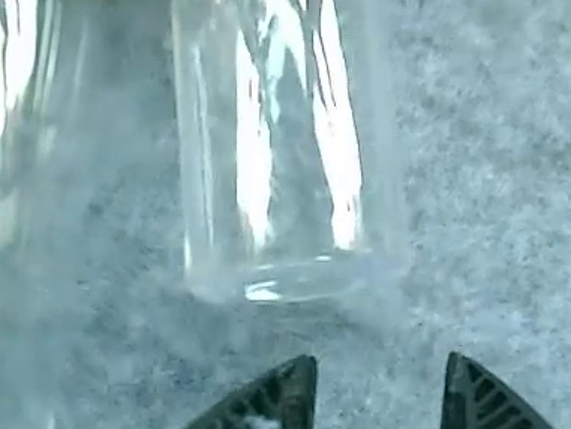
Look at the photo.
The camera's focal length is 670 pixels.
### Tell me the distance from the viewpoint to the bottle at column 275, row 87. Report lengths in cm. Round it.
Roughly 16cm.

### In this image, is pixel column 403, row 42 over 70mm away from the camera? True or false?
True.

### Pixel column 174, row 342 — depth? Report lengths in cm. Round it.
Roughly 14cm.

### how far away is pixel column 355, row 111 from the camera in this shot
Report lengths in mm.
Roughly 157mm.

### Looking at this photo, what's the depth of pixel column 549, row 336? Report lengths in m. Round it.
Roughly 0.15m.

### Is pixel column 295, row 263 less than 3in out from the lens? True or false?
False.

